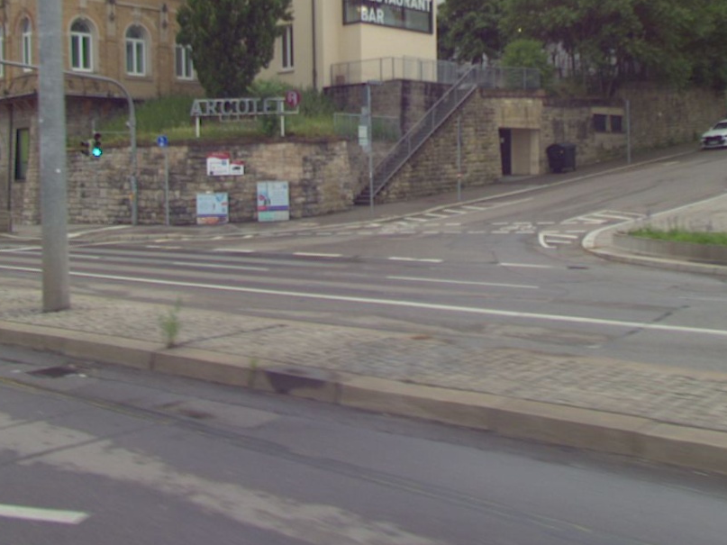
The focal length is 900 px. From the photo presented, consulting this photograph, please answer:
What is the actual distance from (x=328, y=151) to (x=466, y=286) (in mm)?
19529

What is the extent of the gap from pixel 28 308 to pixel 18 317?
0.50 metres

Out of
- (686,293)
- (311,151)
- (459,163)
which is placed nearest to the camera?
(686,293)

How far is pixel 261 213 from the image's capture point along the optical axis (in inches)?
1262

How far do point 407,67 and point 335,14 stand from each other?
14.6ft

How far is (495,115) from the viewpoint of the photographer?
41.6 m

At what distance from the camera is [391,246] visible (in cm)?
2306

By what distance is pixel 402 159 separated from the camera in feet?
121

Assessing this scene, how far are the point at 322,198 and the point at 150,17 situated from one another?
1517 centimetres

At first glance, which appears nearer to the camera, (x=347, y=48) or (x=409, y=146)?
(x=409, y=146)

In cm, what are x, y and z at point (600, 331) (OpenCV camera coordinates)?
(250, 59, 966)

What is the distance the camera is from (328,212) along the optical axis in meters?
33.3

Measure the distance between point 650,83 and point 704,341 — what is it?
4792cm

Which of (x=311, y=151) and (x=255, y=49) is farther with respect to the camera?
(x=255, y=49)

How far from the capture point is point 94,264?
19.7m

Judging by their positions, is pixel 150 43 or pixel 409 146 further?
pixel 150 43

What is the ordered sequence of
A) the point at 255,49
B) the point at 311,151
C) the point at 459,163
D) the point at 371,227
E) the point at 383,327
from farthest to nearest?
the point at 459,163
the point at 255,49
the point at 311,151
the point at 371,227
the point at 383,327

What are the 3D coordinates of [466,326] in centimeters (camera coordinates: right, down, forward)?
(113, 57, 1009)

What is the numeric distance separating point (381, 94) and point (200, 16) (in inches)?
331

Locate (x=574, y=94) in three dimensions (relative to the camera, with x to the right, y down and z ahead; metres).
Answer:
(11.18, -9.19, 47.35)

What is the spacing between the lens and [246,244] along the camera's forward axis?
25.2m

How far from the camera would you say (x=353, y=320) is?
10.4m

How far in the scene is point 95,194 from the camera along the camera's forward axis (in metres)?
35.8
